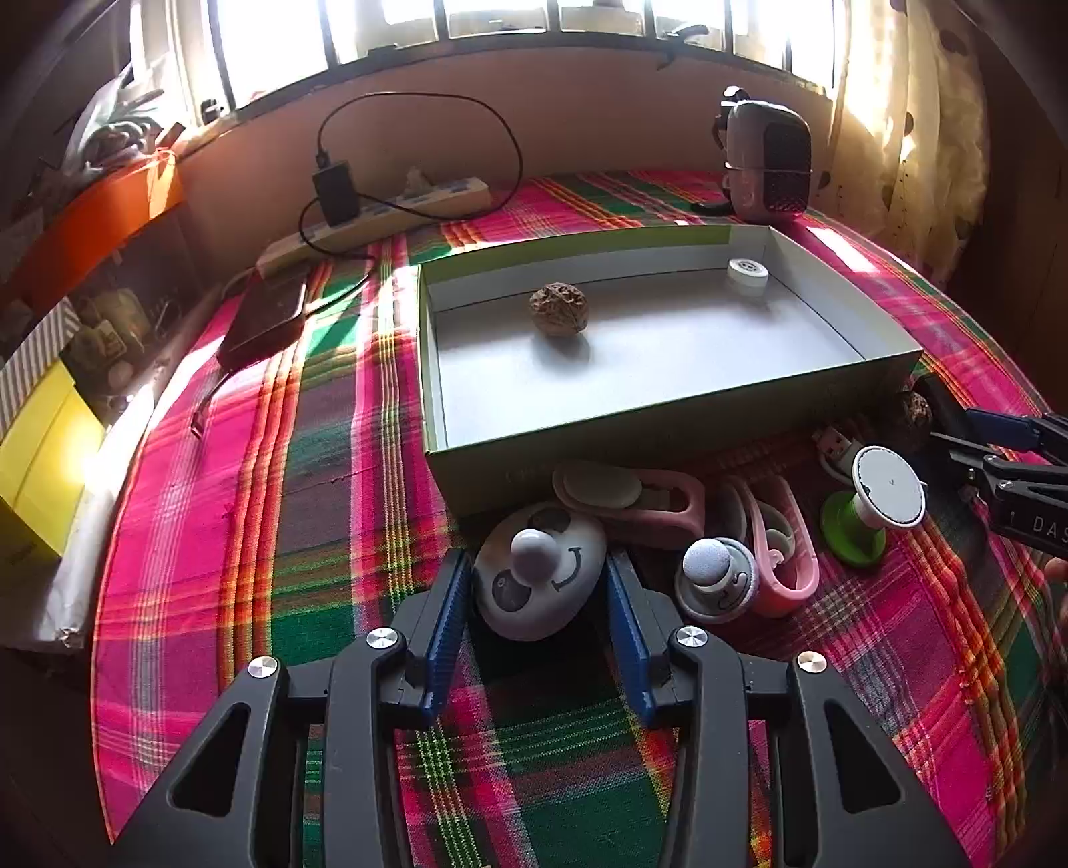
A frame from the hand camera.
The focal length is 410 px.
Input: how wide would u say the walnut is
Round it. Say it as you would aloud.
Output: Three centimetres.
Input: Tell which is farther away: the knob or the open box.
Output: The open box.
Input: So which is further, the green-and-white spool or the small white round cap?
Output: The small white round cap.
